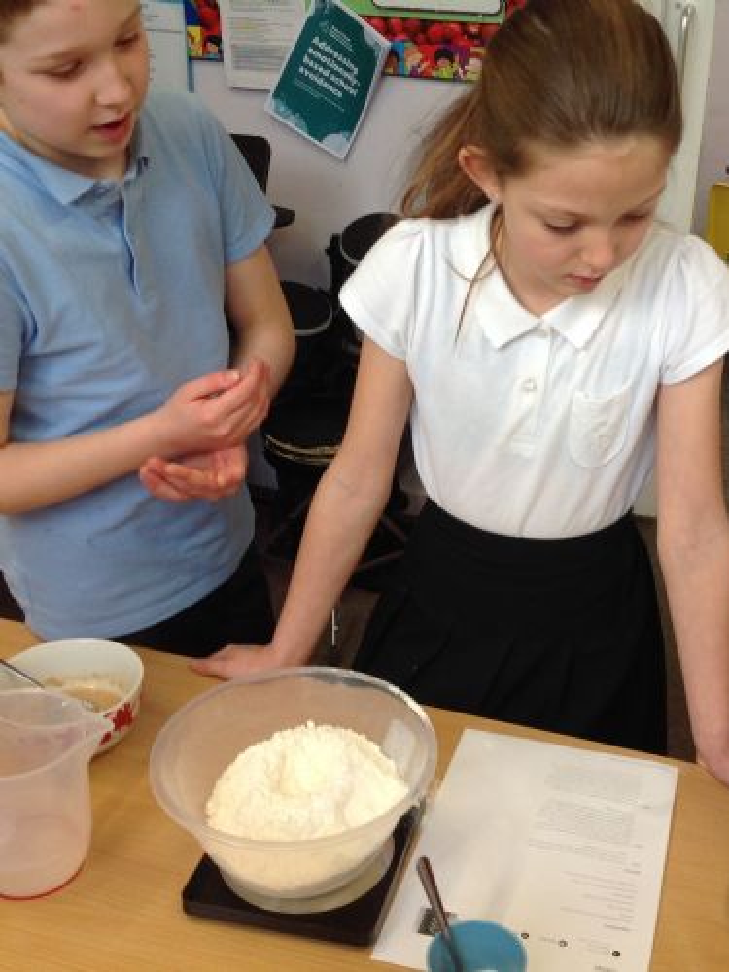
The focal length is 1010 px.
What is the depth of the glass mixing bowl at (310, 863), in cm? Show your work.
Edges: (149, 782), (433, 782)
Actual size ≈ 23.9 cm
Size in pixels = 433 - 149 = 284 px
Distance = focal length * actual size / size in pixels = 1010 * 23.9 / 284 = 85.0 cm
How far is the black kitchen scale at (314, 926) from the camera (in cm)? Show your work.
Edges: (180, 901), (411, 848)
Actual size ≈ 18.9 cm
Size in pixels = sqrt((411 - 180)^2 + (901 - 848)^2) = 237 px
Distance = focal length * actual size / size in pixels = 1010 * 18.9 / 237 = 80.5 cm
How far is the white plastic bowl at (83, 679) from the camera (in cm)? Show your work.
Edges: (28, 647), (118, 742)
Actual size ≈ 13.7 cm
Size in pixels = sqrt((118 - 28)^2 + (742 - 647)^2) = 131 px
Distance = focal length * actual size / size in pixels = 1010 * 13.7 / 131 = 105.6 cm
